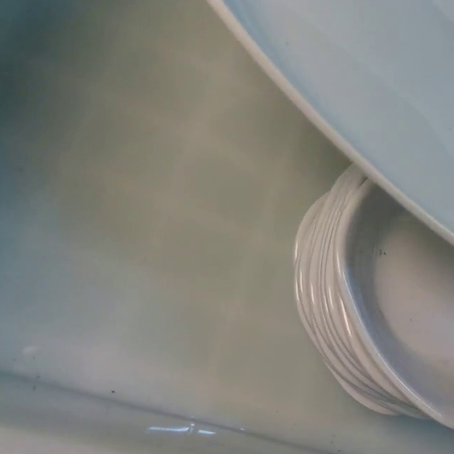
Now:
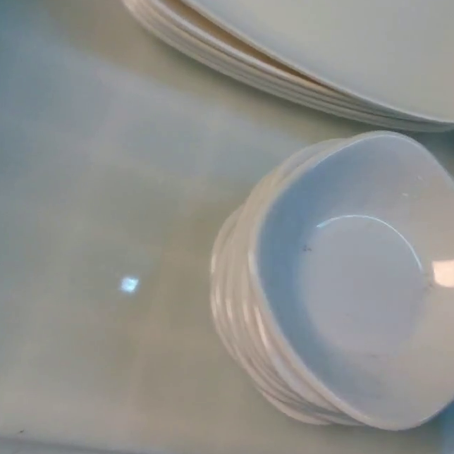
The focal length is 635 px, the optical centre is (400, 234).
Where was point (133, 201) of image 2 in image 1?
[224, 187]
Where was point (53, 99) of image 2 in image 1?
[158, 85]
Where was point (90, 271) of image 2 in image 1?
[183, 249]
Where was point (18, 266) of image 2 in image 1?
[120, 240]
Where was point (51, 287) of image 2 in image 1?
[147, 262]
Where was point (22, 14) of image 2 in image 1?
[134, 4]
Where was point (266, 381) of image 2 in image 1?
[343, 366]
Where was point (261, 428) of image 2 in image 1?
[329, 411]
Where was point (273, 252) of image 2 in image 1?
[359, 245]
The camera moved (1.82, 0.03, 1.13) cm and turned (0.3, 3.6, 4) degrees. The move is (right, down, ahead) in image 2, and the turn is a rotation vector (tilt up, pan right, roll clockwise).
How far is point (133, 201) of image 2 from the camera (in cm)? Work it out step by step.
Match in image 1: (224, 187)
Lens distortion: small
Without the rotation = (224, 187) rotated by (-0.3, -3.6, -4) degrees = (177, 203)
Shift in x = 177 − 133 = 44 px
Pixels from centre = 177 − 400 = -223 px
Depth = (focal length × move right − pixels from centre × move ahead) ÷ shift = (635 × 1.82 − (-223) × 1.13) ÷ 44 = (1155.7 − (-251.99)) ÷ 44 = 1407.69 ÷ 44 = 32.0 cm
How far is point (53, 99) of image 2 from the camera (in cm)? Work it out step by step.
Match in image 1: (158, 85)
Lens distortion: small
Without the rotation = (158, 85) rotated by (-0.3, -3.6, -4) degrees = (101, 104)
Shift in x = 101 − 53 = 48 px
Pixels from centre = 101 − 400 = -299 px
Depth = (focal length × move right − pixels from centre × move ahead) ÷ shift = (635 × 1.82 − (-299) × 1.13) ÷ 48 = (1155.7 − (-337.87)) ÷ 48 = 1493.57 ÷ 48 = 31.1 cm
